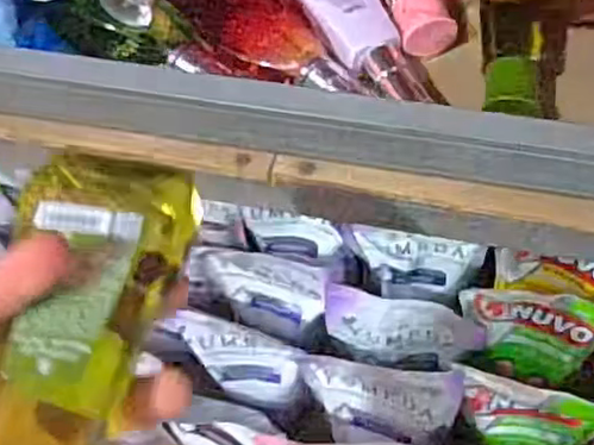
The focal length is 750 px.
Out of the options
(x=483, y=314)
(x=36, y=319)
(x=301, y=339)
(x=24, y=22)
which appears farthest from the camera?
(x=301, y=339)

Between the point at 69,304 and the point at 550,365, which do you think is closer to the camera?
the point at 69,304

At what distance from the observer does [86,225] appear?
0.25 metres

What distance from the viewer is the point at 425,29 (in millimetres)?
393

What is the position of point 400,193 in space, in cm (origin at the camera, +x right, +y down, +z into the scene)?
(5.4, -1.5, 38.3)

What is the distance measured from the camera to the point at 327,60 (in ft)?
1.29

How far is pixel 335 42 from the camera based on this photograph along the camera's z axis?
0.40m

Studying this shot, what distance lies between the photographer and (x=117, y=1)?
389 millimetres

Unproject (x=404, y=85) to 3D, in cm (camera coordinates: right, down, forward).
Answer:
(5.7, -7.2, 38.7)

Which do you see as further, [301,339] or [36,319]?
[301,339]

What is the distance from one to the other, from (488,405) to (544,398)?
61mm

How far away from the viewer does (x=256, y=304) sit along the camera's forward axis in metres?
0.71

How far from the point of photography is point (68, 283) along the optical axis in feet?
0.80

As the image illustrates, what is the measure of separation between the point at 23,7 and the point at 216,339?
1.138ft

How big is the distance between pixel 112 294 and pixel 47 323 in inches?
0.77

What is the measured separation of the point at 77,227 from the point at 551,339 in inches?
19.01

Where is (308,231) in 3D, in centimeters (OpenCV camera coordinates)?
(1.4, 0.7, 71.5)

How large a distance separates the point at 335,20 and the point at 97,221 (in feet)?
0.66

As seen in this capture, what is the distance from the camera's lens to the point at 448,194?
377 mm

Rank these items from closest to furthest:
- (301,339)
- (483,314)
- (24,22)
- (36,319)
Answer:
(36,319) → (24,22) → (483,314) → (301,339)

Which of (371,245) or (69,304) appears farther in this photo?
(371,245)

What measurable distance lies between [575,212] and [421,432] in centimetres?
32.9
